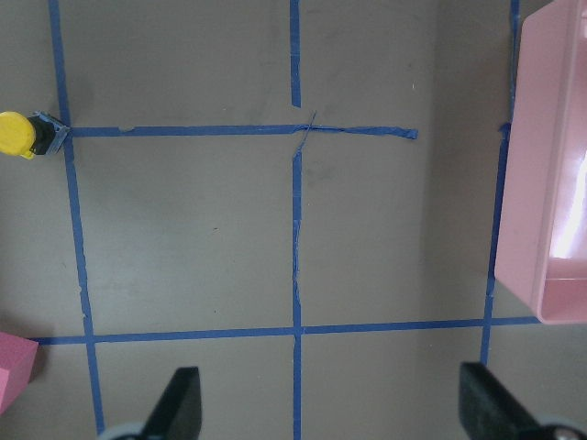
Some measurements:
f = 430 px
Operator: What distance separates pixel (558, 267) from the camera? Use inches. No need to be exact.
Robot: 20 inches.
Operator: Compute the depth of pixel (492, 296) in camera coordinates. Use inches. No need to be exact.
Robot: 20 inches.
Operator: How far does the camera sit from pixel (548, 222)? Use inches. No need to be exact.
Robot: 16 inches.
